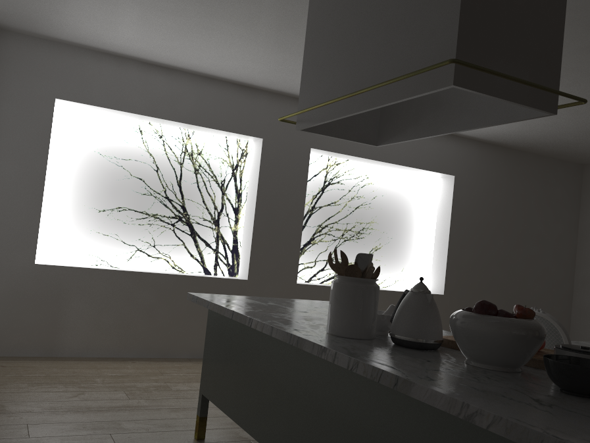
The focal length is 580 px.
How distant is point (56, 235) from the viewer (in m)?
4.78

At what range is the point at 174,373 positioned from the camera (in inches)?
168

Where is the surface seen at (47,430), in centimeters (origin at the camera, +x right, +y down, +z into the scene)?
(-121, 102, 282)

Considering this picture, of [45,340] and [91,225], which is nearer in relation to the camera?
[45,340]

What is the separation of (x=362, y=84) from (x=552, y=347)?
2023 millimetres

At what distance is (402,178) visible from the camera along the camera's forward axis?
641 cm

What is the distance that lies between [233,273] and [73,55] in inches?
92.4

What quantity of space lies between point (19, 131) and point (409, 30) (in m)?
3.47

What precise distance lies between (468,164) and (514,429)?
5460mm

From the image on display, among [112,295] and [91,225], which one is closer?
[112,295]

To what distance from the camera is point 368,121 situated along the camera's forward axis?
2496mm

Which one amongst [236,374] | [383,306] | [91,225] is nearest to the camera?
[236,374]

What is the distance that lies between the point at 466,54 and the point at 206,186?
401 centimetres

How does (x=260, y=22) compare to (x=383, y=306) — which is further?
(x=383, y=306)

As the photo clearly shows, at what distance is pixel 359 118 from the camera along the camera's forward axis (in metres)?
2.48

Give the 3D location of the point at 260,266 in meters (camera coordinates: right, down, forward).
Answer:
(-0.30, 0.40, 5.19)

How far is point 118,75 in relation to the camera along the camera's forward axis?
4.60 meters

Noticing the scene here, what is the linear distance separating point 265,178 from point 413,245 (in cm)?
213

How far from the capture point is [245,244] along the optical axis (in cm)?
525

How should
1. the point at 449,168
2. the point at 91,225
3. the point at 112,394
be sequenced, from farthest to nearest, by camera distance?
the point at 449,168
the point at 91,225
the point at 112,394

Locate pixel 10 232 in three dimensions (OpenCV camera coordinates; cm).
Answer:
(-210, 8, 425)

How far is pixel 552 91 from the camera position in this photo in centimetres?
164

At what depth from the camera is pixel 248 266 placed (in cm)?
514
